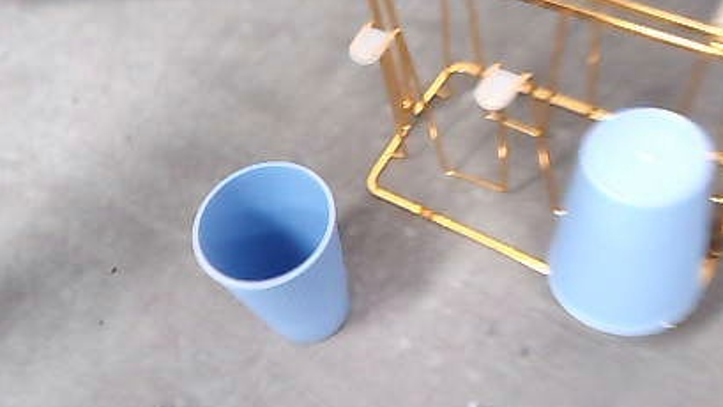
true width of the ribbed blue cup at 266,232 = 7.9 cm
measured depth of the ribbed blue cup at 266,232 = 50.9 cm
